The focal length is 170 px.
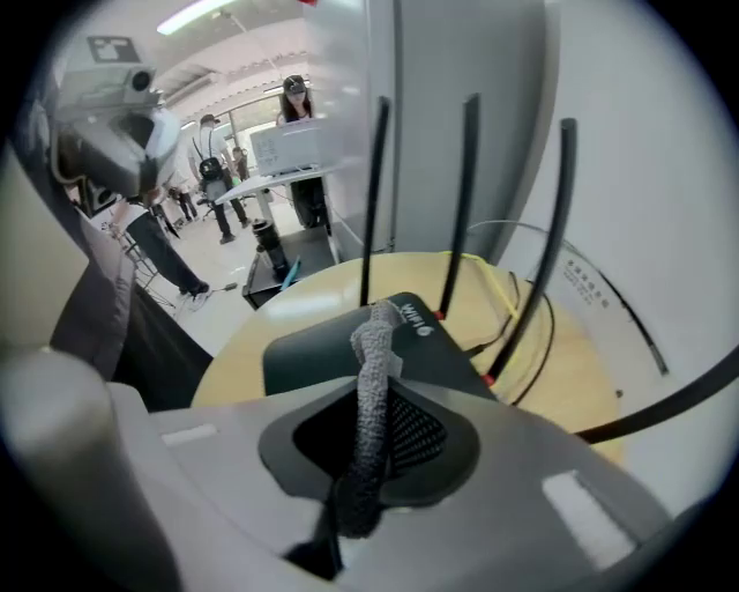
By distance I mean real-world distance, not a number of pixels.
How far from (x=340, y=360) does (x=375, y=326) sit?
6.4cm

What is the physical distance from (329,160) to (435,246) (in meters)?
0.418

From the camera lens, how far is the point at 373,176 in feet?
0.364

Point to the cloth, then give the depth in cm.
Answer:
[372, 383], 8.6 cm

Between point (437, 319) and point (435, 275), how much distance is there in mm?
127

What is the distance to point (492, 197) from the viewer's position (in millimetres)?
412

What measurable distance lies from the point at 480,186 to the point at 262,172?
3.277 ft

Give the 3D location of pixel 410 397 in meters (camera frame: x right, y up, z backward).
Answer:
(0.019, -0.050, -0.074)

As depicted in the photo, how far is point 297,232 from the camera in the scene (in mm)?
855

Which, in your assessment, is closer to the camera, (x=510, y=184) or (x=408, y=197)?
(x=408, y=197)

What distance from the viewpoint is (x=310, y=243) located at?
782 mm

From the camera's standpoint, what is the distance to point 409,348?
14.7cm

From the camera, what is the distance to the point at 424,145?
250 mm

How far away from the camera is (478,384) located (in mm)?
119

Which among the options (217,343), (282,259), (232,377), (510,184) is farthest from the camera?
(217,343)

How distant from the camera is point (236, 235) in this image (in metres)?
2.142

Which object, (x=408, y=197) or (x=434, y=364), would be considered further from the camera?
(x=408, y=197)

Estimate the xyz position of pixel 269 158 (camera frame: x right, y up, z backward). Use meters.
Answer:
(-0.520, 0.683, -0.692)
